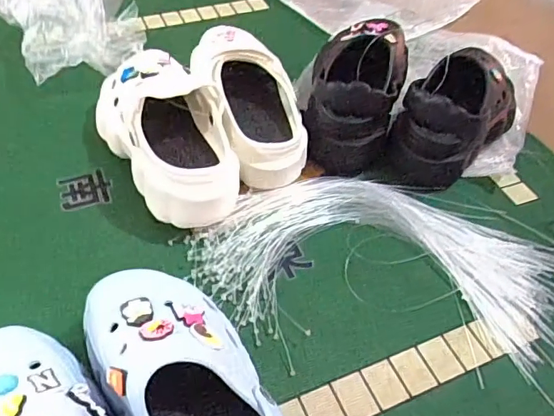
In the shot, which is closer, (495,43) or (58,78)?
(58,78)

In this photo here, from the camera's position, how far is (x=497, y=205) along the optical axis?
604mm

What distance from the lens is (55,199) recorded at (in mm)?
558

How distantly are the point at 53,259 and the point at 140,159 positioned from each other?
0.450 ft

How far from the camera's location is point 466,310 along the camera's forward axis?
497 mm

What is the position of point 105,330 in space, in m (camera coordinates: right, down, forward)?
(-0.131, 0.094, 0.378)

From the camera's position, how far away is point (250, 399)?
34.5 cm

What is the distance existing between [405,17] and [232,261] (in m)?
0.59

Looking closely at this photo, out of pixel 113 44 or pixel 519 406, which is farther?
pixel 113 44

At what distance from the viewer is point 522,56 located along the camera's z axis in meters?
0.80

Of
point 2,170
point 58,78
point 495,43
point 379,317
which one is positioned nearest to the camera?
point 379,317

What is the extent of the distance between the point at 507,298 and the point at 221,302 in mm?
290

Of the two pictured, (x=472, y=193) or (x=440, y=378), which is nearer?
(x=440, y=378)

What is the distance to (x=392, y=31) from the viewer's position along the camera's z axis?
0.66 meters

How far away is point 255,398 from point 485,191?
410 mm

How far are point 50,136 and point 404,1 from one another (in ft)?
2.19

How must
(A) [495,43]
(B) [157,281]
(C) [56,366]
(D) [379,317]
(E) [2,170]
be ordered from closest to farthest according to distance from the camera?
(C) [56,366], (B) [157,281], (D) [379,317], (E) [2,170], (A) [495,43]

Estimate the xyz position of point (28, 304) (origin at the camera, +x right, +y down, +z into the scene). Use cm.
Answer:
(-23.9, 9.2, 47.5)

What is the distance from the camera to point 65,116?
0.64 meters

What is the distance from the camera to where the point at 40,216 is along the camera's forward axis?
1.781 ft

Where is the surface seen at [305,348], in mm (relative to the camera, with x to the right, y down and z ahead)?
(26, 131, 461)

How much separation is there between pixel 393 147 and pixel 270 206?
16.3 centimetres

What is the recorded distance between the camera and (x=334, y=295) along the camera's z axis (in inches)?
19.70
